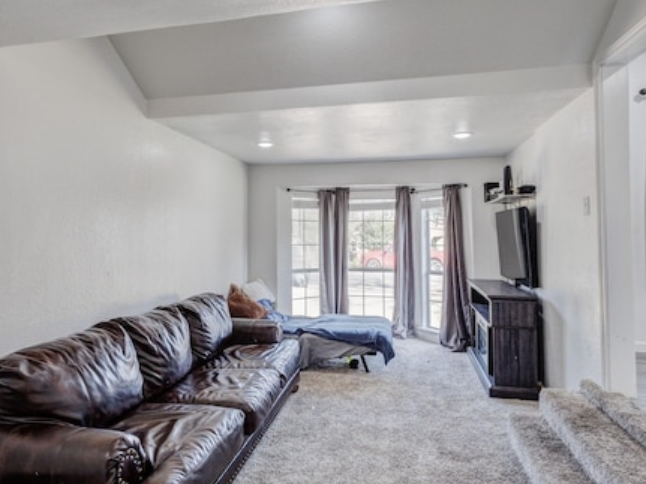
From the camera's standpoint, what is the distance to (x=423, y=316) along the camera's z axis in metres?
5.88

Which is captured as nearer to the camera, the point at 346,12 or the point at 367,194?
the point at 346,12

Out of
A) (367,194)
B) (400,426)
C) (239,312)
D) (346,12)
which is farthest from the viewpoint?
(367,194)

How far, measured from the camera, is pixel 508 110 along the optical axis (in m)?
3.26

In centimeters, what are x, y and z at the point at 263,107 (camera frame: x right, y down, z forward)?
(-44, -99, 311)

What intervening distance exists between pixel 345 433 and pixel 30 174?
98.7 inches

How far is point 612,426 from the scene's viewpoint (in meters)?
2.32

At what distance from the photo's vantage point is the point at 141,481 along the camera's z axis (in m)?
1.69

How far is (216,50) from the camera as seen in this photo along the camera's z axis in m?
2.91

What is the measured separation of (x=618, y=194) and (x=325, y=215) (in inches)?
141

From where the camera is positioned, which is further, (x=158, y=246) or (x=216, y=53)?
(x=158, y=246)

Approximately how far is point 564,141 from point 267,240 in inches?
141

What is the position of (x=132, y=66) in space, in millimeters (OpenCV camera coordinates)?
(-1394, -1283, 3048)

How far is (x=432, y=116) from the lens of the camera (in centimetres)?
337

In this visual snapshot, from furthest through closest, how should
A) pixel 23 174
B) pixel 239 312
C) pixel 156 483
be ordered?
pixel 239 312 > pixel 23 174 > pixel 156 483

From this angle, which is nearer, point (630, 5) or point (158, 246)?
point (630, 5)

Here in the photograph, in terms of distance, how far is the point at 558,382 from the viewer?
11.8ft

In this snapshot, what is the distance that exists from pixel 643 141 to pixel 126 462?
5021 millimetres

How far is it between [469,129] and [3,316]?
11.9 feet

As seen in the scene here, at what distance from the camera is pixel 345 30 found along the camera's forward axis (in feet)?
9.07

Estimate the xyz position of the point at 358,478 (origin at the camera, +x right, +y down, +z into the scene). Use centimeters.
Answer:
(19, 130, 248)

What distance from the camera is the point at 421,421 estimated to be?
3248 millimetres

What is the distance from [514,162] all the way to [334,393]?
3158 millimetres
